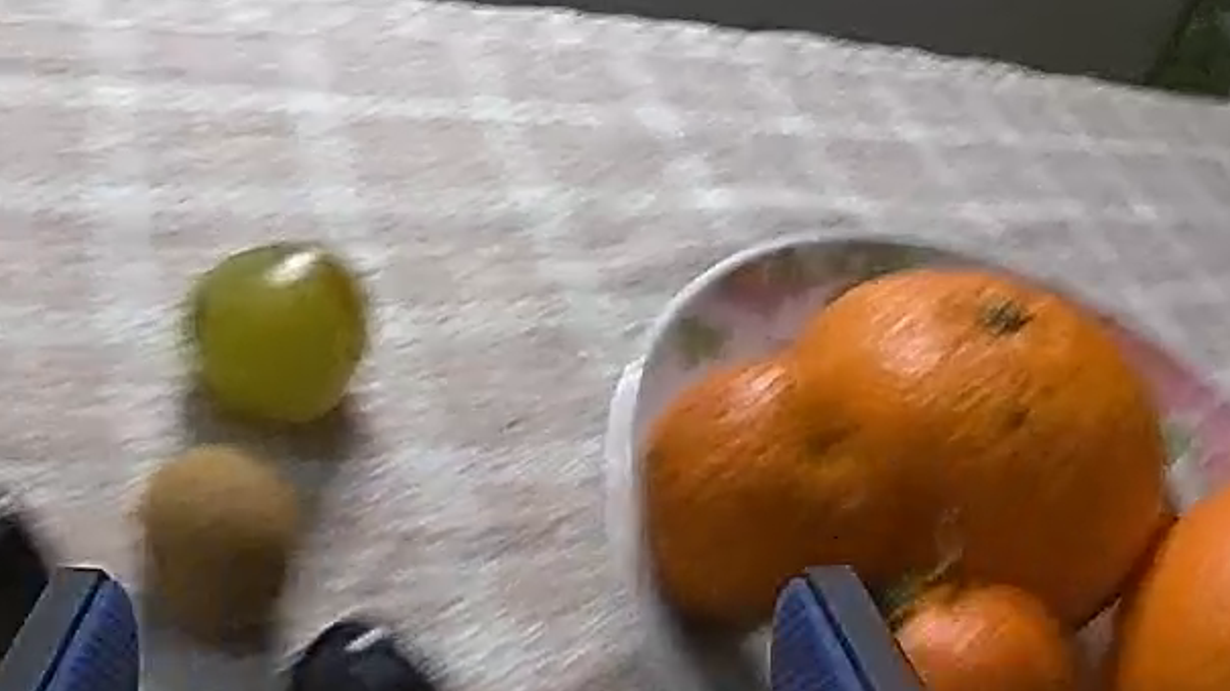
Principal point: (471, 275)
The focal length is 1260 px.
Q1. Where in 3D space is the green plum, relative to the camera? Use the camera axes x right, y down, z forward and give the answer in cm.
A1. (-3.2, 0.9, 21.3)

